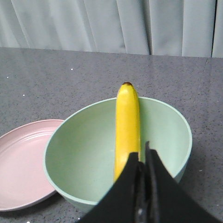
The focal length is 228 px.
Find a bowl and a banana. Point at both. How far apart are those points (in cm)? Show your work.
Bowl: at (76, 153), depth ~ 36.5 cm
Banana: at (127, 126), depth ~ 34.9 cm
Gap in the image plane ~ 9.4 cm
Depth gap = 36.5 - 34.9 = 1.6 cm
Straight-line distance = sqrt(gap in the image plane**2 + depth gap**2) = sqrt(9.4**2 + 1.6**2) = 9.5 cm
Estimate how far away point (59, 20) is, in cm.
81.6
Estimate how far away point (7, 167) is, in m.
0.417
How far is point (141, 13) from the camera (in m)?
0.694
